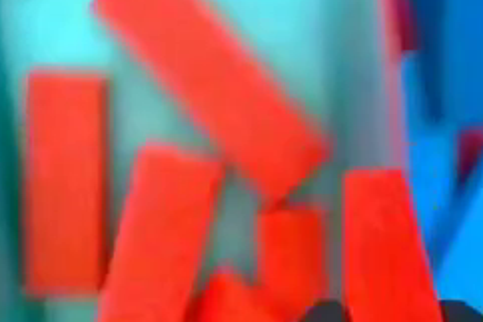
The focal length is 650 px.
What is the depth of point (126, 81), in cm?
22.9
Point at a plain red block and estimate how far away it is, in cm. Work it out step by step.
Location: (174, 181)
Opposite edges: (110, 265), (192, 285)
Size in pixels = √((192 − 110)² + (285 − 265)²) = 84 px
True size ≈ 2.9 cm
Distance from the camera = focal length × true size / size in pixels = 650 × 2.9 / 84 = 22.4 cm
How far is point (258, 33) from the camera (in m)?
0.232
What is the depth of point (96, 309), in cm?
23.8
